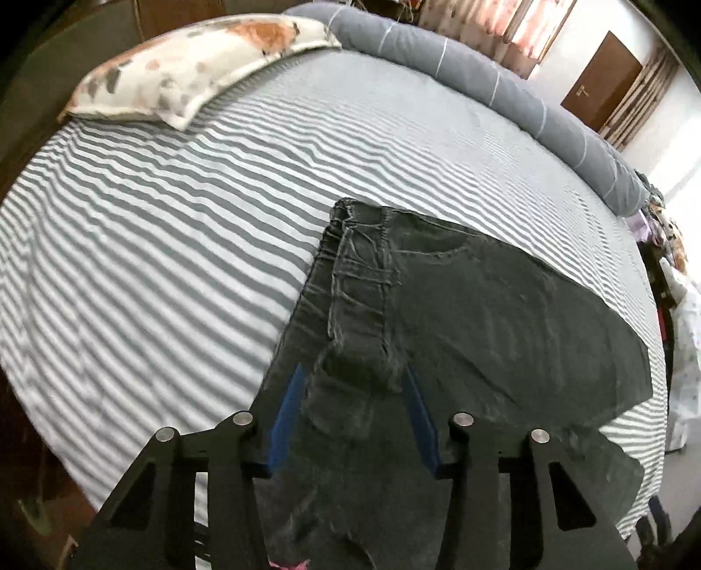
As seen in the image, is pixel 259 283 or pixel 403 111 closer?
pixel 259 283

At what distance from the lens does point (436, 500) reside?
0.495 ft

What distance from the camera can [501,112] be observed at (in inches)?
23.44

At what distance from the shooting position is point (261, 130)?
0.286m

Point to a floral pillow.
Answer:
(197, 74)

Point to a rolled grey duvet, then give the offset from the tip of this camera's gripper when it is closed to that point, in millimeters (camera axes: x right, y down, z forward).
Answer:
[482,83], offset (394, -671, 418)

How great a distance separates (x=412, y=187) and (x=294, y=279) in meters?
0.188

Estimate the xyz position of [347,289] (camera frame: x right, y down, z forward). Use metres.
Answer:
(-0.003, -0.005, 0.210)

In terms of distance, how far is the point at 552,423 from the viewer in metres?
0.204

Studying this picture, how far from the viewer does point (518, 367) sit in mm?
225

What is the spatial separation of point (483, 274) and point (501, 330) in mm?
63

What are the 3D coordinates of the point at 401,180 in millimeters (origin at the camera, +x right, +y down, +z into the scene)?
(62, -139, 302)

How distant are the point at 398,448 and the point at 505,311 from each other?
0.575ft

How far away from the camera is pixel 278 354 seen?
0.187 m

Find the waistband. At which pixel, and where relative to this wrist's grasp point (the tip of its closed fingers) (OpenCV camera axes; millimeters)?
[359, 280], offset (7, -47, 84)

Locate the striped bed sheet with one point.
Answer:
(153,262)

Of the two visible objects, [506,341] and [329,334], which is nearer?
[329,334]

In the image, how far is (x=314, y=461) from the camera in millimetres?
157

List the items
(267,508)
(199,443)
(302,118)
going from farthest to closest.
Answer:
(302,118)
(267,508)
(199,443)

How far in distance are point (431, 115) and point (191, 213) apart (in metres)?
0.459

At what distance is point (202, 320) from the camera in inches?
7.19
